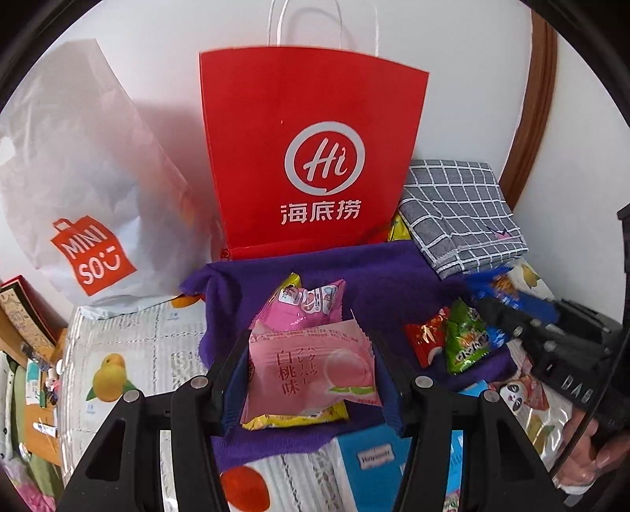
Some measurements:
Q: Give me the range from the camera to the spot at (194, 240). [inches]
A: 10.1 inches
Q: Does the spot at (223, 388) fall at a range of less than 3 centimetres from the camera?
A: No
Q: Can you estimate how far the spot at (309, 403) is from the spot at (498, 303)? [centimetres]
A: 12.9 centimetres
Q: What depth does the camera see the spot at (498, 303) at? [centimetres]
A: 12.0 centimetres
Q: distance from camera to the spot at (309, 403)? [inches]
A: 3.7 inches
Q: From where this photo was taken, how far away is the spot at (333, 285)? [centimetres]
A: 22.2 centimetres
